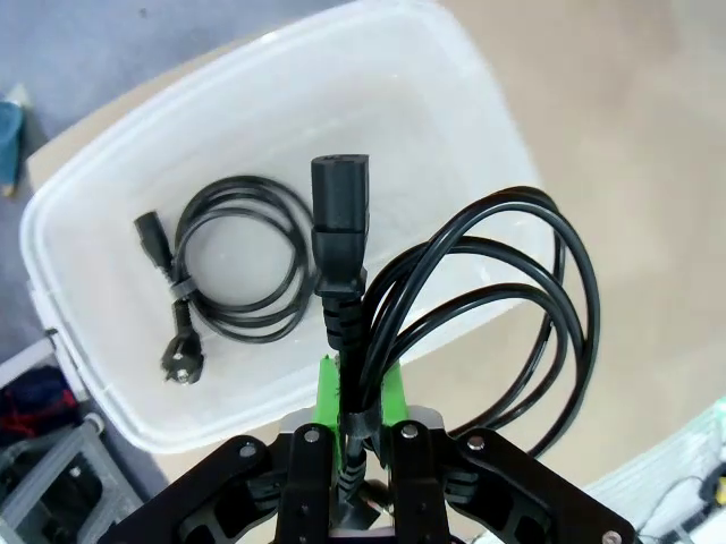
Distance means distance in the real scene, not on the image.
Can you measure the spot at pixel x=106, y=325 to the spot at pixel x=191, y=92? 0.192 meters.
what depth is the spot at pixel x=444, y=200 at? 0.339 meters.
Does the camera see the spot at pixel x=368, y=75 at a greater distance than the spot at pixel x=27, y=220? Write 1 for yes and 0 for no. 1
